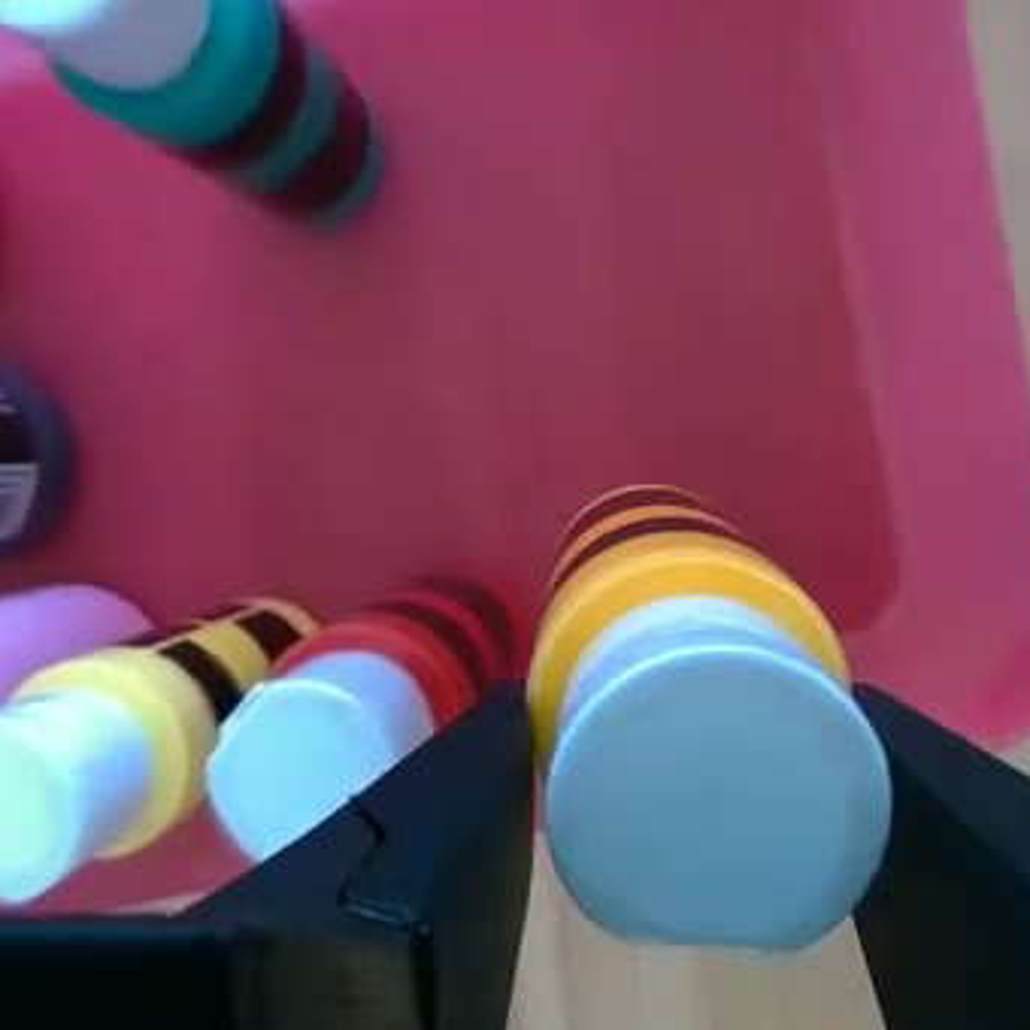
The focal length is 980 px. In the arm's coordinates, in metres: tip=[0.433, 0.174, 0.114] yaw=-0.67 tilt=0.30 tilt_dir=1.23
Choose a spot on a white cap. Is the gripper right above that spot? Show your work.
White cap: at (595, 804)
Going straight down, the gripper lands at: (678, 725)
Error right in the picture ≈ -0.005 m
Error up in the picture ≈ 0.002 m
Picture right, in the arm's axes = (cos(yaw), sin(yaw)) = (cos(-0.67), sin(-0.67)) = (0.784, -0.621)
Picture up, in the arm's axes = (-sin(yaw), cos(yaw)) = (0.621, 0.784)
Move = error right × picture right + error up × picture up = -0.005 × (0.784, -0.621) + 0.002 × (0.621, 0.784) = (-0.003, 0.005) m
New position = tip + move = (0.433, 0.174) + (-0.003, 0.005) = (0.430, 0.179) m
Distance to move = √((-0.003)² + 0.005²) = 0.006 m
Lined up (within 0.02 m)? 0.006 < 0.02, so yes
